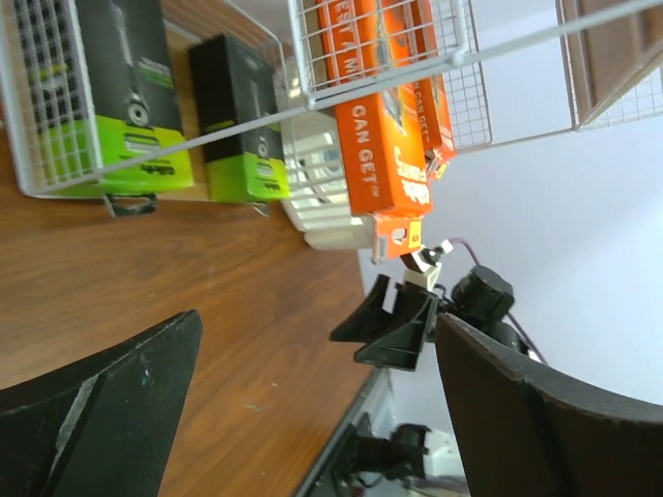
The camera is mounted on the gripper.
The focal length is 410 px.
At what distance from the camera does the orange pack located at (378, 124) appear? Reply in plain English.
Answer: Roughly 7.9 inches.
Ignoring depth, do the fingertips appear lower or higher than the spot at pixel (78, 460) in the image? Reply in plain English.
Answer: In the image, the fingertips appear higher than the spot at pixel (78, 460).
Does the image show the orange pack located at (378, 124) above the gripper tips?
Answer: Yes.
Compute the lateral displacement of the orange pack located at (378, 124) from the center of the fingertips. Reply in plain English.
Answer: For the orange pack located at (378, 124): 1.1 inches to the right.
